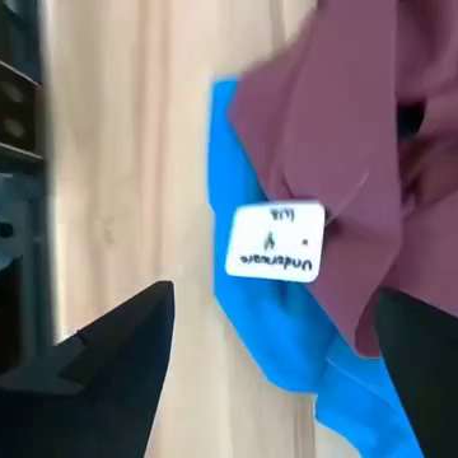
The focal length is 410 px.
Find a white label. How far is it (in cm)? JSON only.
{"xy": [275, 241], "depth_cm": 18.1}
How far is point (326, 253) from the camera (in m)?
0.169
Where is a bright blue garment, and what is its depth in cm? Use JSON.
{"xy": [275, 344], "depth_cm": 20.1}
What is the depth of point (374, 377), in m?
0.176
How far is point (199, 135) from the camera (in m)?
0.220
